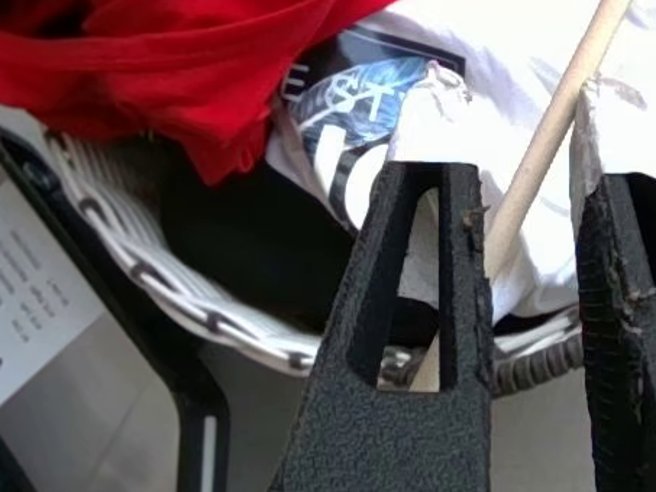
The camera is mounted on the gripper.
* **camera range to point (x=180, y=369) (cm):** 53.5
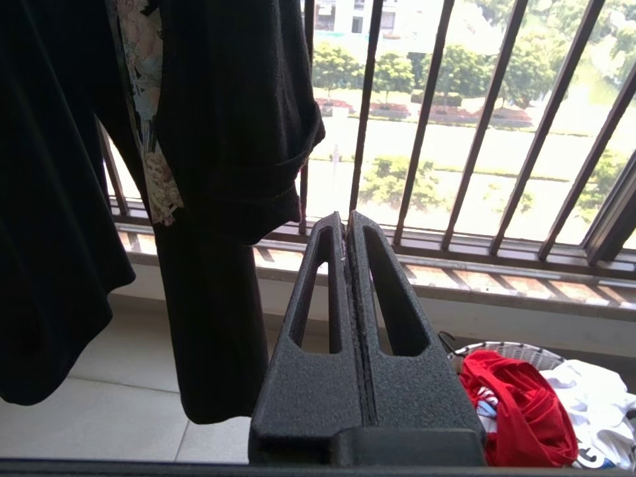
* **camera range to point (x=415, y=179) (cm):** 104.0
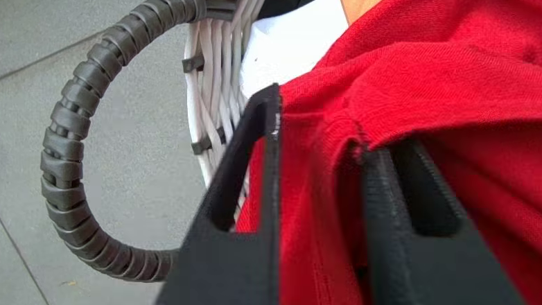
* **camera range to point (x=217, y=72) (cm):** 20.4
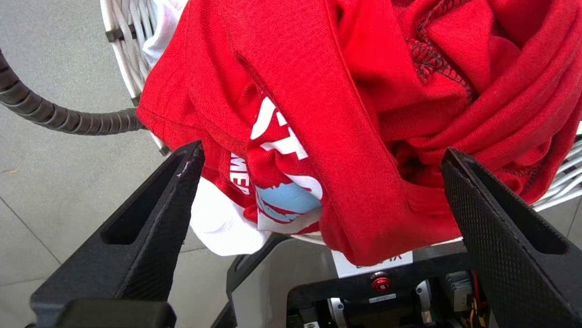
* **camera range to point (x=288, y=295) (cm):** 49.3
